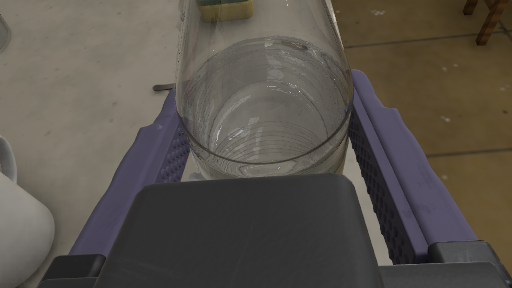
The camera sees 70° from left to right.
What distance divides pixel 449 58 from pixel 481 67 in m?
0.12

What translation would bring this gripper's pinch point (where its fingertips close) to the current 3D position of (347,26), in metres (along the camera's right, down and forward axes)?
(0.426, -0.531, 1.547)

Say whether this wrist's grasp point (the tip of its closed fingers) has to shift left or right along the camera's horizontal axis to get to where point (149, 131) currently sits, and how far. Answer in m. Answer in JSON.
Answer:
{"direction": "left", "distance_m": 0.043}

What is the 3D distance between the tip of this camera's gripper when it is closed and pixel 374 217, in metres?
0.17

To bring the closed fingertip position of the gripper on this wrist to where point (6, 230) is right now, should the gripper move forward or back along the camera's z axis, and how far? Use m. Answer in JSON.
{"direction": "forward", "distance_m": 0.083}

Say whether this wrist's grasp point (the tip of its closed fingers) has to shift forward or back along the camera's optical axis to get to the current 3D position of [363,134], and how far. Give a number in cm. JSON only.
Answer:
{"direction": "back", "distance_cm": 4.9}

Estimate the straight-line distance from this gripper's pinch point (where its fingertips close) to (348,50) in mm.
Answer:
1560

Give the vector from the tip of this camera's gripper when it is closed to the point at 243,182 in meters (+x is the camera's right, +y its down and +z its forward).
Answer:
(-0.007, 0.028, -0.116)

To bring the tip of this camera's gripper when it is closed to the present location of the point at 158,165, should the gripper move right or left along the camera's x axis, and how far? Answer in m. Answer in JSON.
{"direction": "left", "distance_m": 0.035}

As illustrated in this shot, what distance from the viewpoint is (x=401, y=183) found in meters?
0.09

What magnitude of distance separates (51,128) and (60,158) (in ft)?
0.14

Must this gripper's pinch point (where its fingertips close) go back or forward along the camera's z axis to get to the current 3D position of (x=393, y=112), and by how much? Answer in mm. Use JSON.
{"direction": "back", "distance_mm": 43}

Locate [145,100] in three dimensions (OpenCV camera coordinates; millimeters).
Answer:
(-116, -46, 382)

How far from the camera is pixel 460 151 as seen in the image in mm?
1275

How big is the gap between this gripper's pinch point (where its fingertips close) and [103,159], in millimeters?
234

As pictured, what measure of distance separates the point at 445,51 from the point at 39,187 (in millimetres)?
1648

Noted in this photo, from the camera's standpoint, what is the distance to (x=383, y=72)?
1.52 metres

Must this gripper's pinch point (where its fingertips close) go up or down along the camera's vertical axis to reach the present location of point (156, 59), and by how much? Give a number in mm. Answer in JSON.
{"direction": "up", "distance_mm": 74}

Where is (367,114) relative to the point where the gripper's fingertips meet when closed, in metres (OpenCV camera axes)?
(0.033, 0.013, -0.042)

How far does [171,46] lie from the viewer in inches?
16.88
